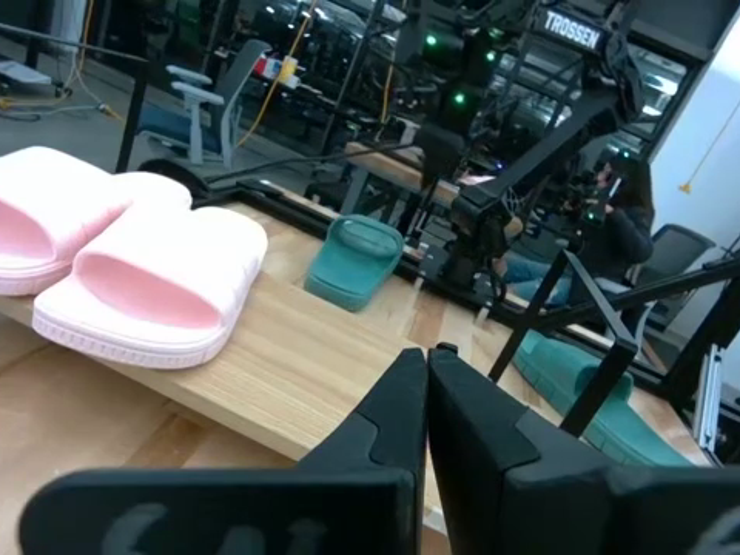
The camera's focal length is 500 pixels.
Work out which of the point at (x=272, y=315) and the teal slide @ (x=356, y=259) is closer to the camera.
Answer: point at (x=272, y=315)
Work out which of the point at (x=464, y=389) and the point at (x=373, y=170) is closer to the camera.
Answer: point at (x=464, y=389)
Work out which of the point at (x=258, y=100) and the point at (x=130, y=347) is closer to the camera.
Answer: point at (x=130, y=347)
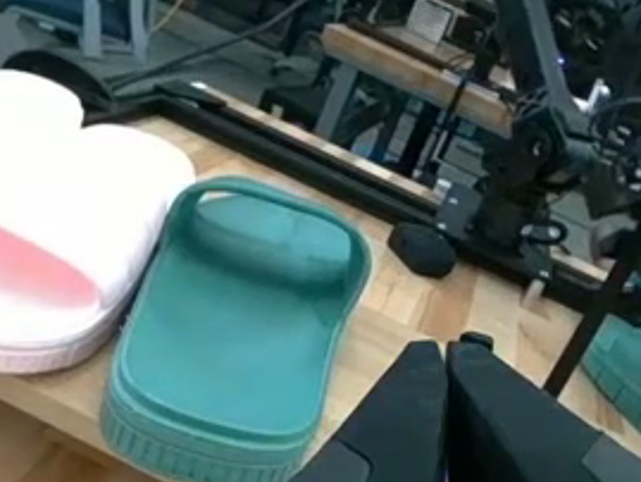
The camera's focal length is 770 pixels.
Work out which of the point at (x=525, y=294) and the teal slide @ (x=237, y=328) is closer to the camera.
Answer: teal slide @ (x=237, y=328)
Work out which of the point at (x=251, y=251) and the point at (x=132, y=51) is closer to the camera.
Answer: point at (x=251, y=251)
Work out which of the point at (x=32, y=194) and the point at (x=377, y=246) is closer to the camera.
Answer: point at (x=32, y=194)
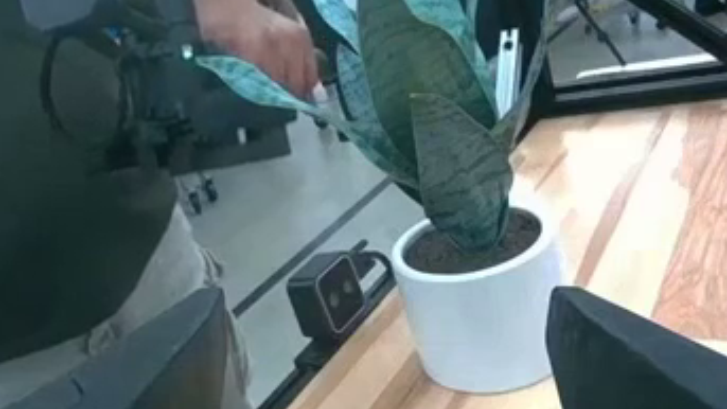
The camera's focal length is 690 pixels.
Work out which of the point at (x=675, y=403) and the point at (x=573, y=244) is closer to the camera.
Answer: point at (x=675, y=403)
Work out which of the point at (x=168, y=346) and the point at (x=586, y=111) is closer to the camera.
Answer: point at (x=168, y=346)
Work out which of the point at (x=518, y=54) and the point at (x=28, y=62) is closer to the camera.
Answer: point at (x=28, y=62)
